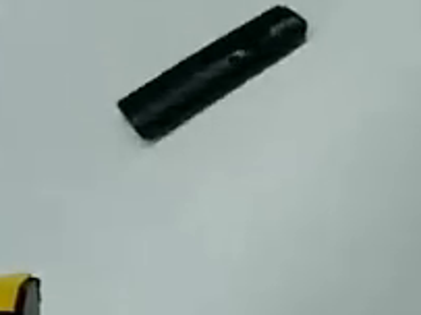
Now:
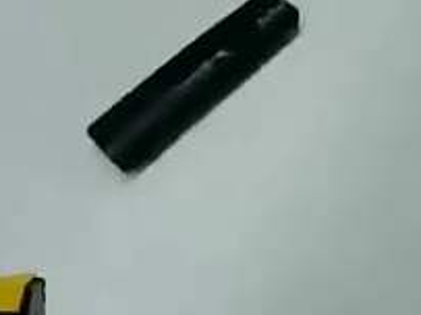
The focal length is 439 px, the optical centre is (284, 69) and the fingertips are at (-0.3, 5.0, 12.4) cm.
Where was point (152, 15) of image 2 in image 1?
[184, 20]
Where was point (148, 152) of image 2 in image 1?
[169, 122]
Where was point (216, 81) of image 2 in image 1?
[232, 73]
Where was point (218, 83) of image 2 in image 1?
[234, 74]
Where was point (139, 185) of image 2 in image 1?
[159, 153]
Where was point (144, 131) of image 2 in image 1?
[165, 107]
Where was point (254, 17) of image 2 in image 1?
[268, 25]
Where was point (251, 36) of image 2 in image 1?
[266, 40]
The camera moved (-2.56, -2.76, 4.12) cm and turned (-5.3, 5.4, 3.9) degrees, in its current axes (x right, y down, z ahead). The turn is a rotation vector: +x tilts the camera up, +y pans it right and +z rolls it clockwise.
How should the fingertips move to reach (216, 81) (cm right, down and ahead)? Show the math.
Same point in image 1: (232, 73)
Lens distortion: small
Corrected for the turn = (232, 73) rotated by (5.3, -5.4, -3.9) degrees = (188, 37)
Parallax in y = 37 - 81 = -44 px
Pixels from centre = 37 - 69 = -32 px
Depth = (focal length · move down - pixels from centre · move ahead) / parallax = (439 · (-2.76) - (-32) · 4.12) / (-44) = (-1211.64 - (-131.84)) / (-44) = -1079.8 / (-44) = 24.5 cm
Right of the camera = (x - centre x) · depth / focal length = (216 - 284) · 24.5 / 439 = -3.8 cm
Down from the camera = (y - centre y) · depth / focal length = (81 - 69) · 24.5 / 439 = 0.7 cm
Offset = (right, down, depth) - fingertips = (-3.8, 0.7, 24.5) - (-0.3, 5.0, 12.4) = (-3.5, -4.3, 12.1) cm
Between the fingers? no
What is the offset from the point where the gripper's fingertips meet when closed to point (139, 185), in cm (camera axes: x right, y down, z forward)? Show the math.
Same point in image 1: (159, 153)
Lens distortion: large, but it has little effect on this depth
Corrected for the turn = (159, 153) rotated by (5.3, -5.4, -3.9) degrees = (120, 123)
Parallax in y = 123 - 185 = -62 px
Pixels from centre = 123 - 69 = 54 px
Depth = (focal length · move down - pixels from centre · move ahead) / parallax = (439 · (-2.76) - 54 · 4.12) / (-62) = (-1211.64 - 222.48) / (-62) = -1434.12 / (-62) = 23.1 cm
Right of the camera ≈ -8.1 cm
Down from the camera ≈ 6.5 cm
Offset = (right, down, depth) - fingertips = (-8.1, 6.5, 23.1) - (-0.3, 5.0, 12.4) = (-7.8, 1.5, 10.7) cm
Between the fingers? no
